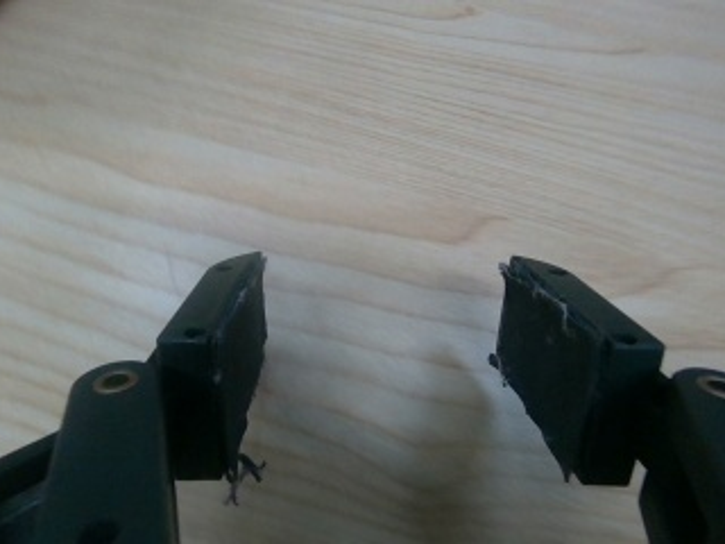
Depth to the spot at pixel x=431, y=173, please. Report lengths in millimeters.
Roughly 144 mm from the viewpoint.
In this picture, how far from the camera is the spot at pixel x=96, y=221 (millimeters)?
119 mm, roughly.
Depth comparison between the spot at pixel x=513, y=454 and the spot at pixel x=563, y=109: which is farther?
The spot at pixel x=563, y=109 is the farther one.
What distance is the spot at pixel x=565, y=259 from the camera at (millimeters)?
Its depth is about 138 mm.
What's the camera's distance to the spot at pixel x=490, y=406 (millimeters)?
It's roughly 113 mm from the lens.
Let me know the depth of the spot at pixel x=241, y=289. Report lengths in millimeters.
Looks like 80 mm.
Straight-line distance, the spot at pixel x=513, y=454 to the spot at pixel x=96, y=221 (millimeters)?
Estimated: 112 mm.
